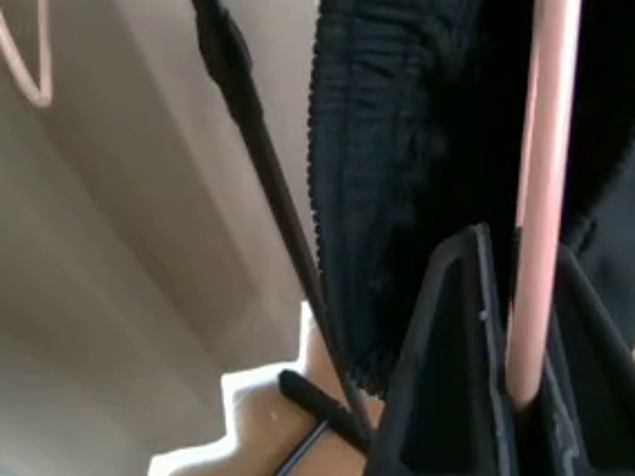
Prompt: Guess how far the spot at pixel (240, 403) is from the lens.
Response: 132.0 centimeters

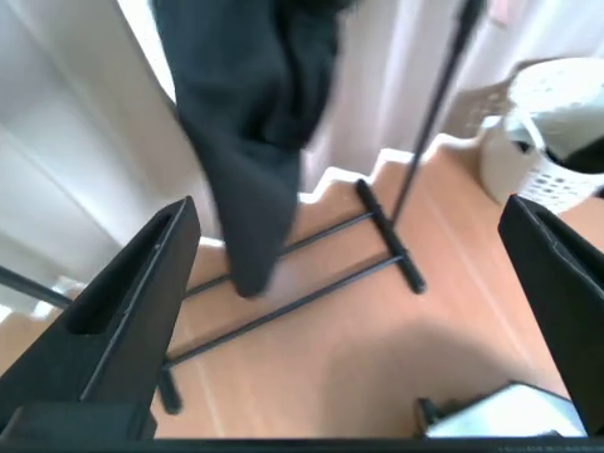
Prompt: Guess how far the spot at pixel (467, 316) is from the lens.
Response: 116.2 centimeters

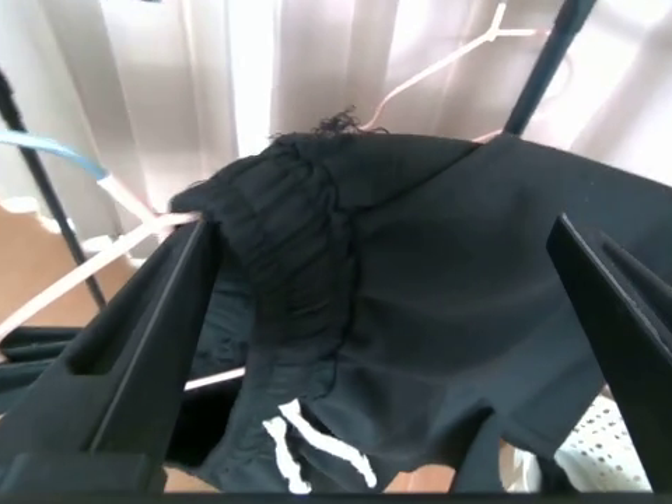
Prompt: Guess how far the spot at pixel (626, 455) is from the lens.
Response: 107.6 centimeters

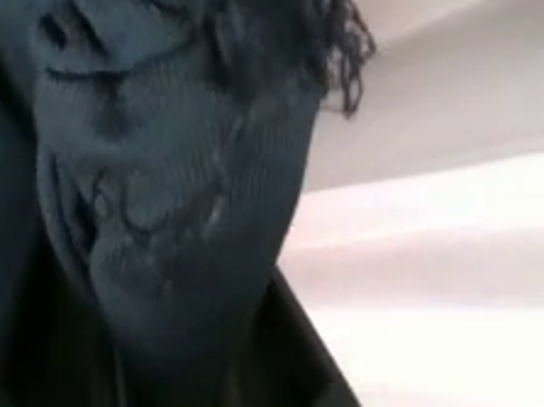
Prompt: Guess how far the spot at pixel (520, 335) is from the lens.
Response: 81.1 centimeters

